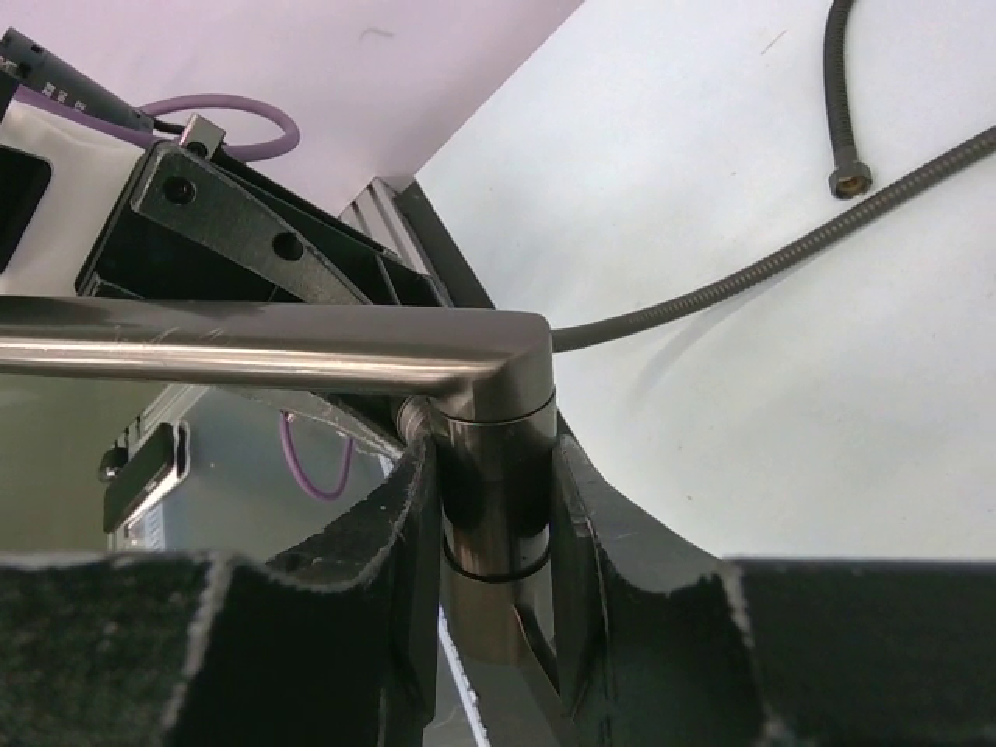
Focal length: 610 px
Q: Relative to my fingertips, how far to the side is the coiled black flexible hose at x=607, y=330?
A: Something like 7.8 centimeters right.
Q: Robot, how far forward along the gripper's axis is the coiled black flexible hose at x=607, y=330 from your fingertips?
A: Something like 23.1 centimeters.
